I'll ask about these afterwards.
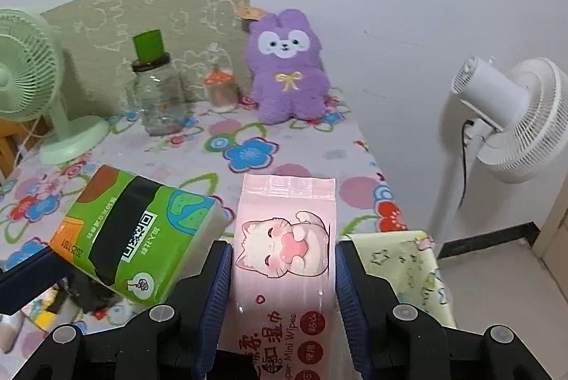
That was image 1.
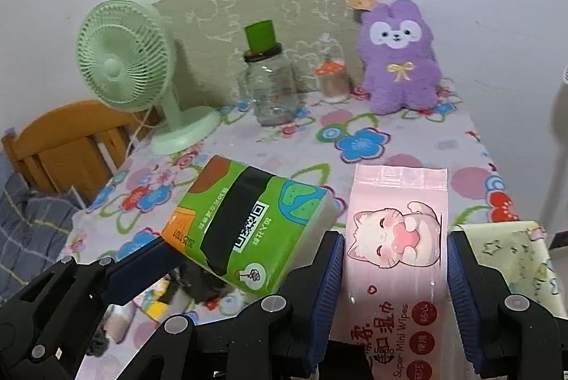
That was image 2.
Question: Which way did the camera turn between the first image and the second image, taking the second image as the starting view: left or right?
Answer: right

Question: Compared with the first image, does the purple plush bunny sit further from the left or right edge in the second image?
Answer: left

